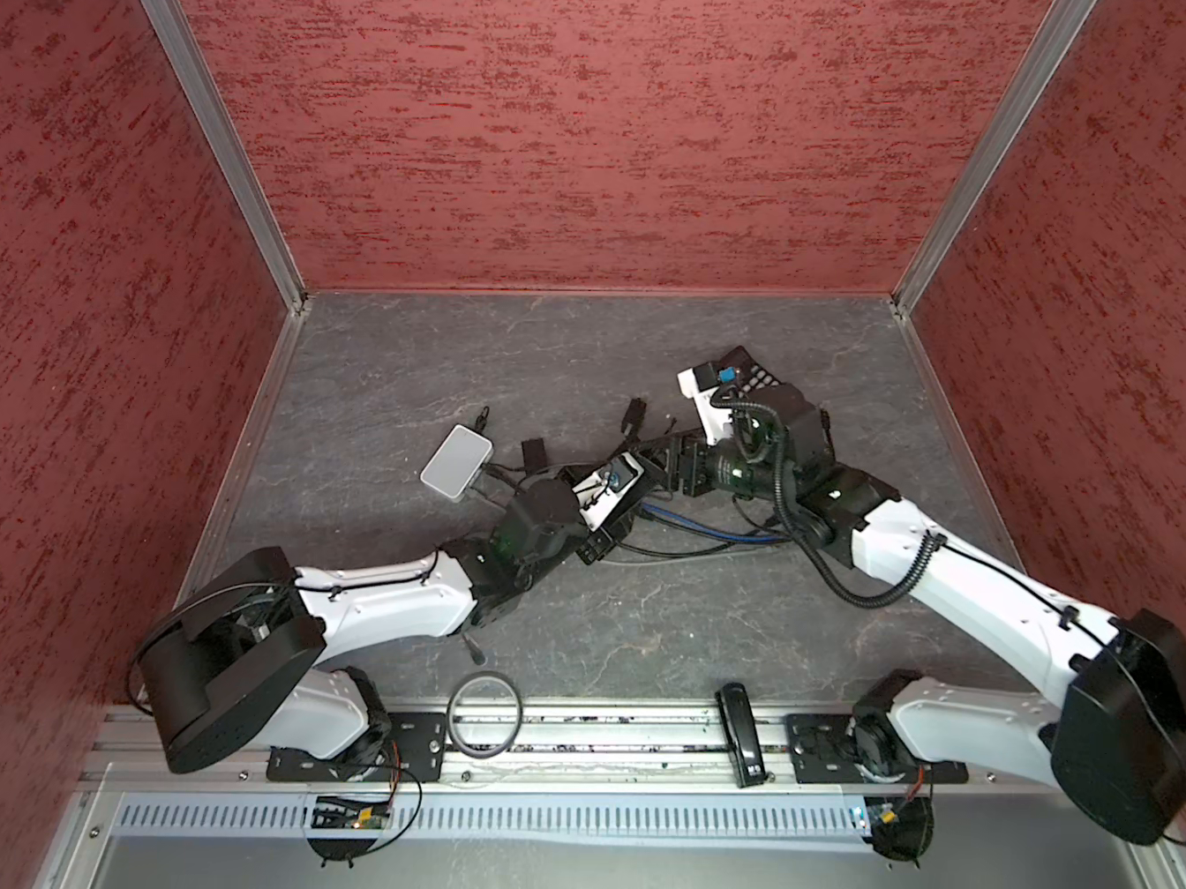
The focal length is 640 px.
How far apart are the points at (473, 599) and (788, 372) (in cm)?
73.9
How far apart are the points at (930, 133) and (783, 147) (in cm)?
23.5
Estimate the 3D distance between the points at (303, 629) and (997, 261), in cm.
109.9
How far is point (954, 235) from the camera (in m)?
1.135
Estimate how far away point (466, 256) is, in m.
1.202
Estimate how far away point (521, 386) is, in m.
1.103
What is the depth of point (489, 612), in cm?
62.3
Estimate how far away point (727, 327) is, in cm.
120.1
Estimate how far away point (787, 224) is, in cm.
114.5
